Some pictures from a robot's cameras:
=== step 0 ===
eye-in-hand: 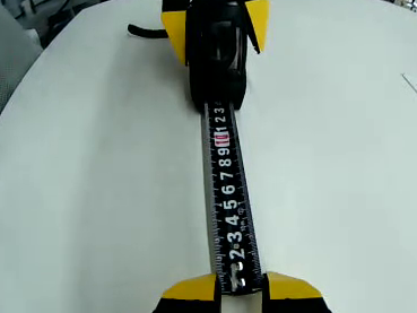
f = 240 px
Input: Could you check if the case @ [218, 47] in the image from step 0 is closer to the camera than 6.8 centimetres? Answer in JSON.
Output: {"result": false}
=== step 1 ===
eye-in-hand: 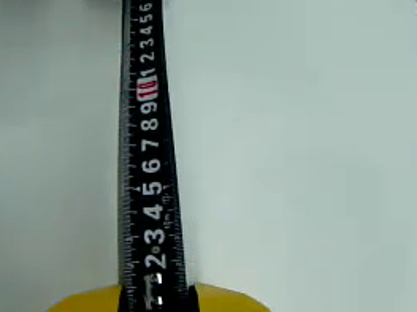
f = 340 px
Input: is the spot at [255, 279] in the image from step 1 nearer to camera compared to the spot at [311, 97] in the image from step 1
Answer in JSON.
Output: {"result": true}
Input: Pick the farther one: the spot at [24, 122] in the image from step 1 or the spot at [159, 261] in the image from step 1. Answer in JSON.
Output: {"result": "spot at [24, 122] in the image from step 1"}
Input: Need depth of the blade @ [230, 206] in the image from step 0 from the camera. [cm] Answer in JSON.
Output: {"result_cm": 13.7}
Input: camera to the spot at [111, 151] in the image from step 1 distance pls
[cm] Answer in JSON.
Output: {"result_cm": 15.2}
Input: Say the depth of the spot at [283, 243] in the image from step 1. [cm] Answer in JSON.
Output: {"result_cm": 14.8}
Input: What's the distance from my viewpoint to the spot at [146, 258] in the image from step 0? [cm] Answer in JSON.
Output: {"result_cm": 13.5}
